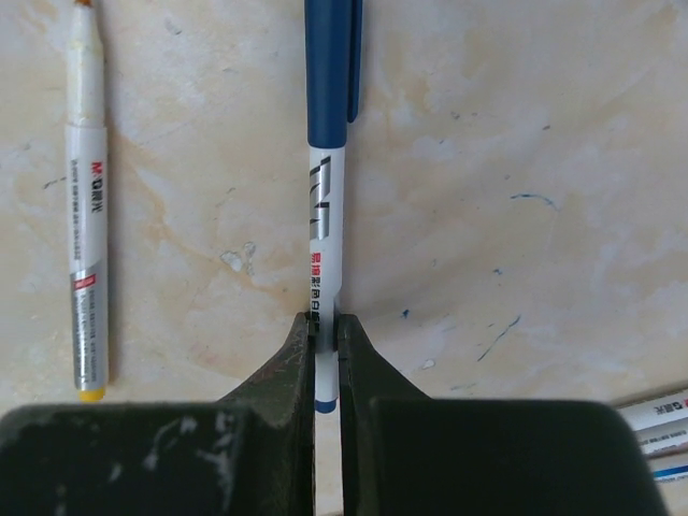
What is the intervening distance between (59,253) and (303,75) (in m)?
0.098

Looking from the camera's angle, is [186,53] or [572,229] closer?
[186,53]

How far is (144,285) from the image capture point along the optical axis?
14.3 centimetres

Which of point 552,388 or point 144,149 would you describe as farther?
point 552,388

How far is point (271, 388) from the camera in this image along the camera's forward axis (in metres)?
0.081

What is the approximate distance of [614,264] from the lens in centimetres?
15.0

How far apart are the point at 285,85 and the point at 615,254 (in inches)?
4.95

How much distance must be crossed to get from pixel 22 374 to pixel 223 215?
4.08 inches

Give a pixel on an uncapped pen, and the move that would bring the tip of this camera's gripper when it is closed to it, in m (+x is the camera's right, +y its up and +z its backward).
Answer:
[86,237], offset (-0.074, 0.028, 0.024)

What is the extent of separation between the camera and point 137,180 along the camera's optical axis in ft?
0.418

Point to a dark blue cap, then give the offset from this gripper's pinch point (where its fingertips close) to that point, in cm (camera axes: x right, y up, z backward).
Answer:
[328,70], offset (0.0, 6.7, 4.5)

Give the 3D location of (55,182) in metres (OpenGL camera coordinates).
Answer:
(-0.088, 0.024, -0.127)

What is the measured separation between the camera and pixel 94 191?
12.1cm

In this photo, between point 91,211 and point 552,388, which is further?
point 552,388

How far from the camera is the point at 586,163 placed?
133 mm

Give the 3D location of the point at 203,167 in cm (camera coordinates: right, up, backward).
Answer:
(-4.2, 2.9, -12.7)

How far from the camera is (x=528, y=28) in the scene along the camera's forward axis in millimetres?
115

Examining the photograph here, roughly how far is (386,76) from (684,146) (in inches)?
3.86

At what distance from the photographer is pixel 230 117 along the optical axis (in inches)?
4.77

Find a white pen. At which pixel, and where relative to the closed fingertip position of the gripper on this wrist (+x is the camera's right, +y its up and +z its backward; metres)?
(325, 231), offset (-0.002, 0.029, 0.025)
